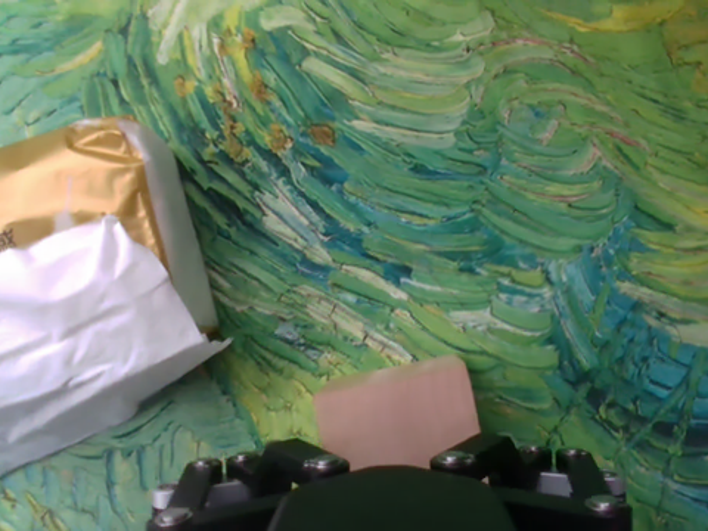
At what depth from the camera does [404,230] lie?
0.31m

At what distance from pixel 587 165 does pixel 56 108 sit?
0.838ft

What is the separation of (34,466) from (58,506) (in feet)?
0.07

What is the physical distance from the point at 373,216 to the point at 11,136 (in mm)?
178

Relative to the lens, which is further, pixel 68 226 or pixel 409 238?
pixel 409 238

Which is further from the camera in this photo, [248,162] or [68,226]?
[248,162]

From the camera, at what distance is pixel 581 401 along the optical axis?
0.30m

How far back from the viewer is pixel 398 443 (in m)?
0.25

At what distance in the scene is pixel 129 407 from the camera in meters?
0.31

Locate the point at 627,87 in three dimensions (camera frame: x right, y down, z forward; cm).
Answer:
(13.0, -8.5, 31.0)

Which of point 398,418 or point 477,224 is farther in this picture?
point 477,224

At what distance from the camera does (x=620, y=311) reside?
303 mm

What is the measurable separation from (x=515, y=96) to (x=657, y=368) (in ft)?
0.47

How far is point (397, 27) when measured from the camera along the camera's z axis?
0.32 meters

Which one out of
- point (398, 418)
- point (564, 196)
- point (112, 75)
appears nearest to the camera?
point (398, 418)

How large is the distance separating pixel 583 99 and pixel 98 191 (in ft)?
0.72

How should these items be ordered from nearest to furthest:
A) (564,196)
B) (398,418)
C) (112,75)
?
(398,418)
(564,196)
(112,75)

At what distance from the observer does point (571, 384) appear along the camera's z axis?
0.30 m

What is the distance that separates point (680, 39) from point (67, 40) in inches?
11.64

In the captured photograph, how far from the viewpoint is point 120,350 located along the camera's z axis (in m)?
0.26

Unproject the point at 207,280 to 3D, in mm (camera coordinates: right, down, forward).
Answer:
(-67, 7, 311)

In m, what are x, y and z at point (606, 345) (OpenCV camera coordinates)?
(0.117, 0.037, 0.303)

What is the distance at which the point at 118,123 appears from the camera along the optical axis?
0.28 m
